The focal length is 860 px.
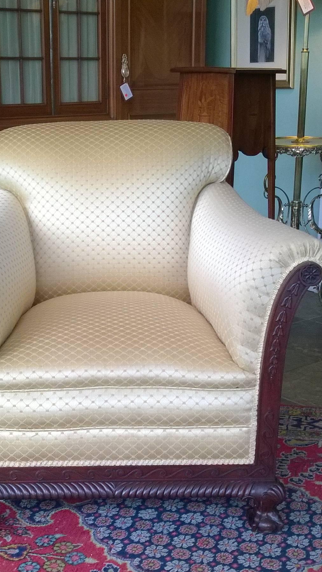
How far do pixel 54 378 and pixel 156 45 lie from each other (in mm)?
3010

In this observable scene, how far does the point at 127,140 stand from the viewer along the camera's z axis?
2.64 metres

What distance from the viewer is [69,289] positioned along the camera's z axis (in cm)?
255

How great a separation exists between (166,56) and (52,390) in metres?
3.05

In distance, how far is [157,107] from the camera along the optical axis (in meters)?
4.63

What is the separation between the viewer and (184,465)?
6.53 feet

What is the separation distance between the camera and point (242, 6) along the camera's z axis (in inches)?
188

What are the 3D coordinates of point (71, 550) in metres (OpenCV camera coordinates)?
(-0.21, 0.61, 1.96)

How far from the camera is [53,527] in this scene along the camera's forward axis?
207cm

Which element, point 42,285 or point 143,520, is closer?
point 143,520

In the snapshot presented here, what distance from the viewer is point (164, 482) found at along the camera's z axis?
6.55 ft

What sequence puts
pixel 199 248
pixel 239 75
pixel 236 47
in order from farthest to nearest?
1. pixel 236 47
2. pixel 239 75
3. pixel 199 248

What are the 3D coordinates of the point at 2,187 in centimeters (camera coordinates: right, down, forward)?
(-47, -29, 260)

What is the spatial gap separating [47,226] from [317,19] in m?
2.35

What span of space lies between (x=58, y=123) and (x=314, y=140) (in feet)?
5.12

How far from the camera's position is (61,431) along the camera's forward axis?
1.94m

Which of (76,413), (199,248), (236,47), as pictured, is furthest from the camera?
(236,47)

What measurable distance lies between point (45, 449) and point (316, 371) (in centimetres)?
155

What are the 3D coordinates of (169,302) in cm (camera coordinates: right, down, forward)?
(2, 5, 238)

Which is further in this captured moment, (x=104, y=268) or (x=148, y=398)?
(x=104, y=268)

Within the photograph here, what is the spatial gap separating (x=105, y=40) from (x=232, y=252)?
2.55 metres

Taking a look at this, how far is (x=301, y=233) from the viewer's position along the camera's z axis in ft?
6.68

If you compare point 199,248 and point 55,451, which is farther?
point 199,248
